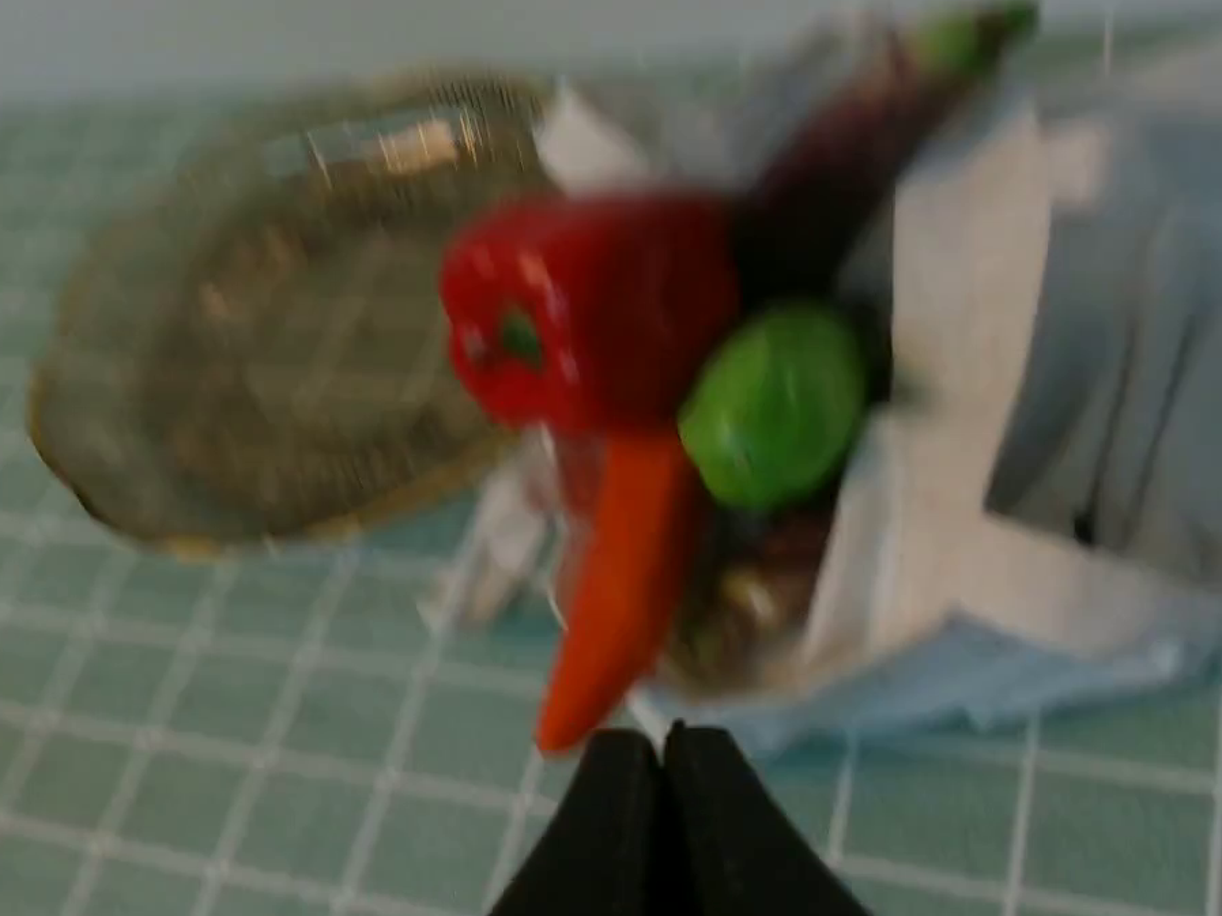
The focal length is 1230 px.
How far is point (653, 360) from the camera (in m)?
0.359
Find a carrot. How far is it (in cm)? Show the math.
Pixel: (653, 502)
Opposite edges: (577, 583), (676, 607)
Span in the image = √((676 − 577)² + (607 − 583)²) = 102 px
Physical span ≈ 2.9 cm
Distance from the camera = focal length × physical span / span in the image = 1230 × 2.9 / 102 = 35.0 cm
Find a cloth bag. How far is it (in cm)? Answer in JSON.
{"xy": [1113, 479], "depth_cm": 37.6}
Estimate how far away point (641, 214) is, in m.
0.368
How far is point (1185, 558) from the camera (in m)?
0.363
